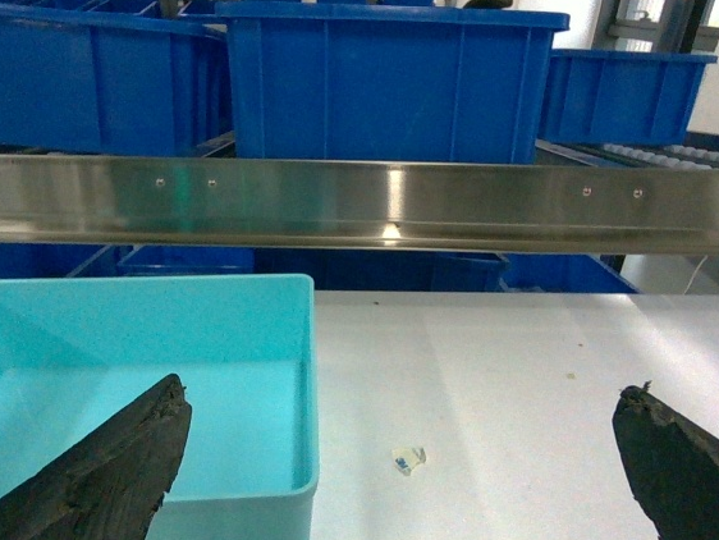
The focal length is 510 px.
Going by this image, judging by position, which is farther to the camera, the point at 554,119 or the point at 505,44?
the point at 554,119

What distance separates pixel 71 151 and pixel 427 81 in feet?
1.620

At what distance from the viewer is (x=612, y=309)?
0.664m

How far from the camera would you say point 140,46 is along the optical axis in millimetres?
640

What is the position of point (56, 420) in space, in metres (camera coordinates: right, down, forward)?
(-0.267, 0.133, 0.447)

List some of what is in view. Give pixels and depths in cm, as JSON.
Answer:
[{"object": "small scrap", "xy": [408, 461], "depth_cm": 42.0}]

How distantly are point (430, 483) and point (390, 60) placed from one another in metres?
0.403

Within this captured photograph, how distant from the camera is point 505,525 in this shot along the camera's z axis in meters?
0.375

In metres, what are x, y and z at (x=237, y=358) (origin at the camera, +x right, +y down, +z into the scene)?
(-0.123, 0.090, 0.516)

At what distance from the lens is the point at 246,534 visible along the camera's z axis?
0.995 feet

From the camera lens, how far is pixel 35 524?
0.209 ft

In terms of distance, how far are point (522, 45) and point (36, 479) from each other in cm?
56.7

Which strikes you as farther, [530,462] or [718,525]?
[530,462]

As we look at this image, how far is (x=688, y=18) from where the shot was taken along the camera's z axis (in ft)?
3.217

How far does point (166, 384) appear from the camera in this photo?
0.093 m

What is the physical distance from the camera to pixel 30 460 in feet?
1.347

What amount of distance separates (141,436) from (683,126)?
1.112 m

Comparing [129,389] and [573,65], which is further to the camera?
[573,65]
